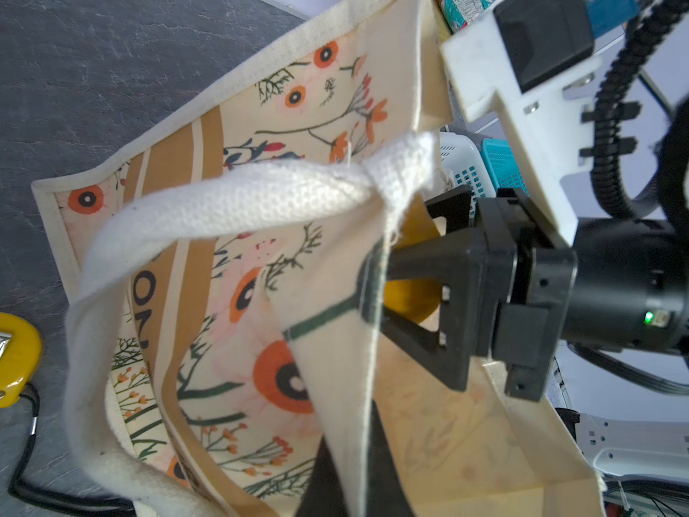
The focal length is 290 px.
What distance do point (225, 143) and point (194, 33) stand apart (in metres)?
0.301

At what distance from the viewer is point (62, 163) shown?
26.5 cm

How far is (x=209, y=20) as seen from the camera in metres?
0.395

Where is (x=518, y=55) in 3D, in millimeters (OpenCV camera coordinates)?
(62, -68, 102)

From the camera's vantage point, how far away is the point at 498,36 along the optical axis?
0.338 ft

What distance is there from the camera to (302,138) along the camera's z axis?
0.161 metres

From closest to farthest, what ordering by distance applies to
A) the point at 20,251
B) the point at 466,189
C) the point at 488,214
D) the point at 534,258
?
1. the point at 534,258
2. the point at 488,214
3. the point at 466,189
4. the point at 20,251

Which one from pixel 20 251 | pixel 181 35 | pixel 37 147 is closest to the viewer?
pixel 20 251

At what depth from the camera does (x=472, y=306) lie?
0.363 feet

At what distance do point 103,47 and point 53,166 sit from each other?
0.142 metres

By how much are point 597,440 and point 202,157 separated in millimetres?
553

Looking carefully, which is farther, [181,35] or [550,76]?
[181,35]

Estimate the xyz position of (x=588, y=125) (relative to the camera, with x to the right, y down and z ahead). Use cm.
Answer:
(9.3, -4.7, 10.9)

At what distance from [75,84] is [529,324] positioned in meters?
0.421

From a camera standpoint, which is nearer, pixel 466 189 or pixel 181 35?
pixel 466 189

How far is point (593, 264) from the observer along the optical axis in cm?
11.6

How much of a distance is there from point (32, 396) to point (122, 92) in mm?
276

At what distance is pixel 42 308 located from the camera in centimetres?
23.5

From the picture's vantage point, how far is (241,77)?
0.178 m

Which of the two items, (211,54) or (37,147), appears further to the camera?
(211,54)

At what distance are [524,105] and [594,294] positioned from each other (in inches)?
2.96

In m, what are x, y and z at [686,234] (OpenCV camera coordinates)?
(0.132, -0.009, 0.110)

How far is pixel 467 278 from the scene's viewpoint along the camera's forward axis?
108 millimetres
